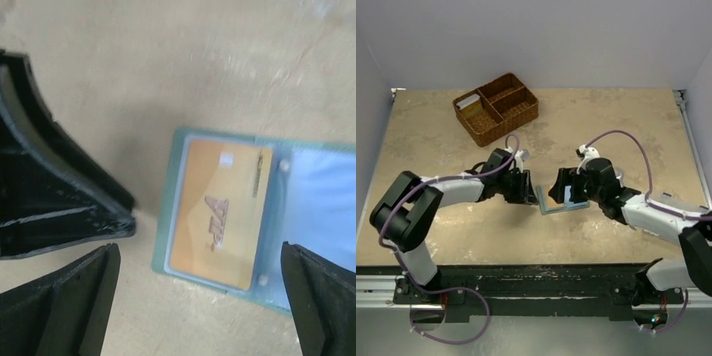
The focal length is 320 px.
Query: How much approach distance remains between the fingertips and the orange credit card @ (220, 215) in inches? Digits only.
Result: 2
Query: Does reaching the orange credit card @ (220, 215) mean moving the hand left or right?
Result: right
